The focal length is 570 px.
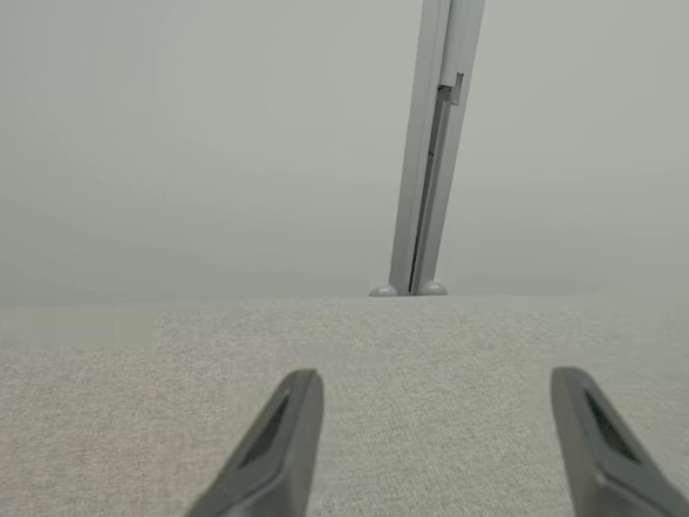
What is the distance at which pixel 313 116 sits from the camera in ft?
2.174

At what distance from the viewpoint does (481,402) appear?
0.983 ft

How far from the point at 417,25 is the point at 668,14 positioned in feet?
1.056

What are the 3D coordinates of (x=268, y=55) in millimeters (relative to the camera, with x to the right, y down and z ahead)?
(-70, -201, 634)

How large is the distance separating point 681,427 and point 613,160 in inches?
21.59

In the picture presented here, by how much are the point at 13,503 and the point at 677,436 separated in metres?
0.310

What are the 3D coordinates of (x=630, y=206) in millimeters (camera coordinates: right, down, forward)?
(411, -79, 787)

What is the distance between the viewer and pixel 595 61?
698 millimetres

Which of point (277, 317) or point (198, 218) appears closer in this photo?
point (277, 317)

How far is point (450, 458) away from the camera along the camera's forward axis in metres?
0.256

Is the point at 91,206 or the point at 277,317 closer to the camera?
the point at 277,317

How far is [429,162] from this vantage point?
28.32 inches

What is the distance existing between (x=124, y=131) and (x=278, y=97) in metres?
0.154

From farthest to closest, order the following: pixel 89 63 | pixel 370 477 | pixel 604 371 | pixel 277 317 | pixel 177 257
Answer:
pixel 177 257 > pixel 89 63 > pixel 277 317 > pixel 604 371 > pixel 370 477

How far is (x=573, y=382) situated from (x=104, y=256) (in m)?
0.657

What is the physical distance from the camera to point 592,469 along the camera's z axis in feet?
0.239

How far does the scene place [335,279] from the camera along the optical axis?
0.745m

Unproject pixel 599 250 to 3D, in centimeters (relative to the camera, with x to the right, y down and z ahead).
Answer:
(37.4, -1.6, 80.7)

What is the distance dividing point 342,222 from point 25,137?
0.321m

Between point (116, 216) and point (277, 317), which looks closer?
point (277, 317)

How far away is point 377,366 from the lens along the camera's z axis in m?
0.332

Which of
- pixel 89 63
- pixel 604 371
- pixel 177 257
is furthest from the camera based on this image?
pixel 177 257

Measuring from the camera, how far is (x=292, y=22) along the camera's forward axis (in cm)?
62.5
